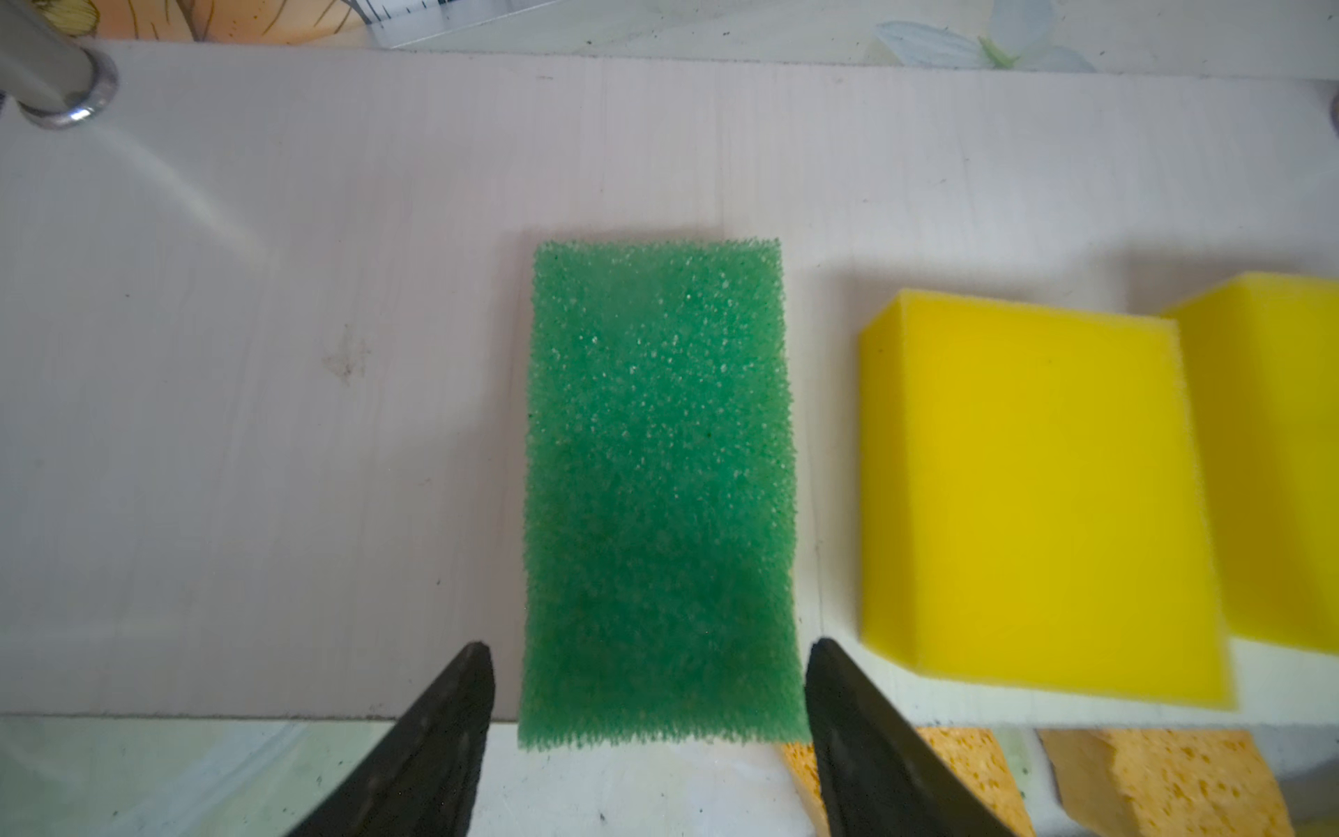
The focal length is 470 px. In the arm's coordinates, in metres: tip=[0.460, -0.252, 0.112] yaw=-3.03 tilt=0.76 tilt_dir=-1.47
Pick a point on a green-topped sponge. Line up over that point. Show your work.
Green-topped sponge: pixel (655, 492)
Where the gripper would land: (648, 662)
Offset right in the image ≈ 0.002 m
Offset up in the image ≈ 0.035 m
Image right, in the arm's axes = (cos(yaw), sin(yaw)) = (cos(-3.03), sin(-3.03)) = (-0.994, -0.111)
Image up, in the arm's axes = (-sin(yaw), cos(yaw)) = (0.111, -0.994)
Move = offset right × image right + offset up × image up = 0.002 × (-0.994, -0.111) + 0.035 × (0.111, -0.994) = (0.002, -0.035) m
New position = tip + move = (0.460, -0.252) + (0.002, -0.035) = (0.462, -0.287) m
Length of the move = √(0.002² + (-0.035)²) = 0.035 m
Lined up already (within 0.02 m)? 0.035 ≥ 0.02, so no
